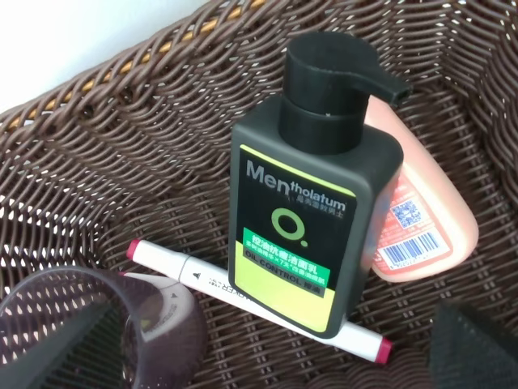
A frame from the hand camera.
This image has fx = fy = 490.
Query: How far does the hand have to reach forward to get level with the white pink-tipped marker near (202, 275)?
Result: about 130 millimeters
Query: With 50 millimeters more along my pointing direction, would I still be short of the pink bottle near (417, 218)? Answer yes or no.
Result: yes
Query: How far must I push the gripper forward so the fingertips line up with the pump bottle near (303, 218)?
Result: about 78 millimeters
